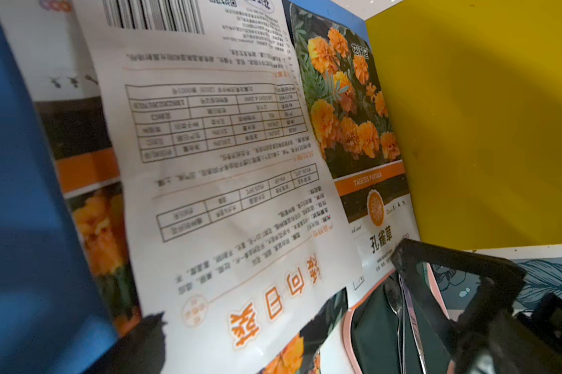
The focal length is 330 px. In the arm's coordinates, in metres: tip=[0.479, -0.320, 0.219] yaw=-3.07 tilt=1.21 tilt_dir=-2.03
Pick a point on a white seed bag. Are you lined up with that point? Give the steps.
White seed bag: pixel (214, 136)
Where the gripper would land, going straight down: (223, 325)
Gap right in the image: about -0.016 m
Gap up in the image: about 0.064 m
Image right, in the arm's axes = (cos(yaw), sin(yaw)) = (cos(-3.07), sin(-3.07)) = (-0.997, -0.072)
Image up, in the arm's axes = (-sin(yaw), cos(yaw)) = (0.072, -0.997)
Move = gap right * image right + gap up * image up = -0.016 * (-0.997, -0.072) + 0.064 * (0.072, -0.997) = (0.021, -0.063) m
Goal = tip + move = (0.479, -0.320) + (0.021, -0.063) = (0.500, -0.383) m
Length of the move = sqrt(0.021^2 + (-0.063)^2) = 0.066 m
Lined up (within 0.02 m)? 0.066 >= 0.02, so no
